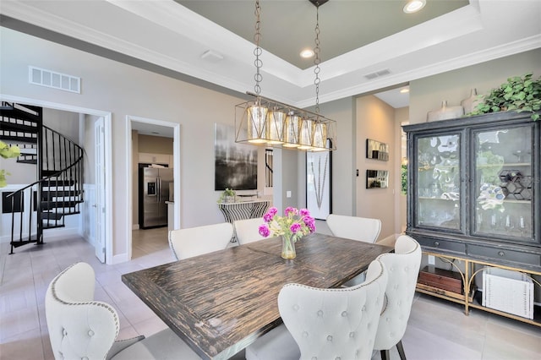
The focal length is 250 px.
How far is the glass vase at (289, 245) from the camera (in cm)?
188.5
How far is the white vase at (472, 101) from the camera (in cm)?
261.1
